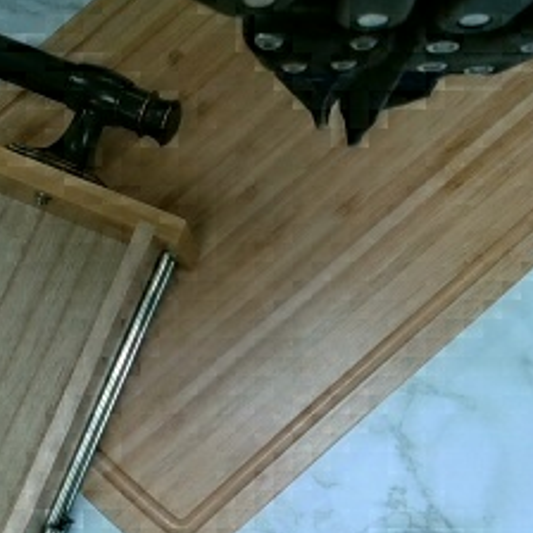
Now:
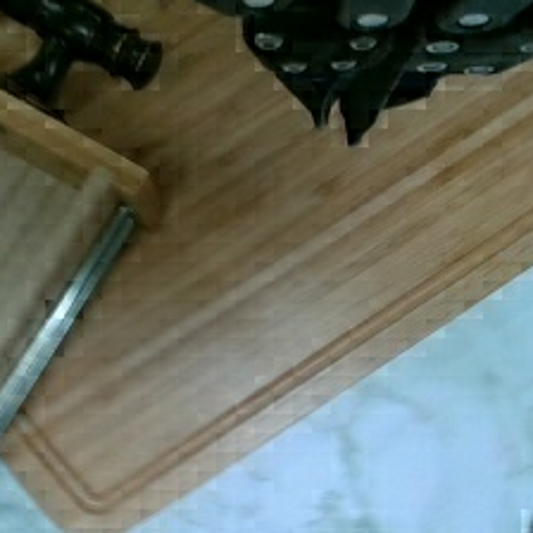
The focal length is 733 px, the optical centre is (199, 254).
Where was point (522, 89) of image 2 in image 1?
[515, 91]
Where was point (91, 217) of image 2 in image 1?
[145, 267]
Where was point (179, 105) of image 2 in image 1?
[201, 150]
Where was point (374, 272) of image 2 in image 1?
[403, 278]
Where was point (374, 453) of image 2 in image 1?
[428, 447]
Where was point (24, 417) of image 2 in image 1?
[102, 456]
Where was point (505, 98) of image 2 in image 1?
[501, 102]
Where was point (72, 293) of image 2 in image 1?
[134, 337]
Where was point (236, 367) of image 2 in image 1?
[288, 384]
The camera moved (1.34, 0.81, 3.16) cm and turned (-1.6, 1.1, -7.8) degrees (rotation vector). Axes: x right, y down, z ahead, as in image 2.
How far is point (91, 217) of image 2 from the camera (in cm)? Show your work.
In image 1: (145, 267)
Lens distortion: small
Without the rotation = (145, 267) rotated by (1.6, -1.1, 7.8) degrees = (131, 238)
Disparity in x = 131 - 91 = 40 px
Pixels from centre = 131 - 199 = -68 px
Depth = (focal length * move right - pixels from centre * move ahead) / disparity = (733 * 1.34 - (-68) * 3.16) / 40 = (982.22 - (-214.88)) / 40 = 1197.1 / 40 = 29.9 cm
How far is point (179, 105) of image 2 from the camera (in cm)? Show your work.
In image 1: (201, 150)
Lens distortion: small
Without the rotation = (201, 150) rotated by (1.6, -1.1, 7.8) degrees = (203, 129)
Disparity in x = 203 - 179 = 24 px
Pixels from centre = 203 - 199 = 4 px
Depth = (focal length * move right - pixels from centre * move ahead) / disparity = (733 * 1.34 - 4 * 3.16) / 24 = (982.22 - 12.64) / 24 = 969.58 / 24 = 40.4 cm
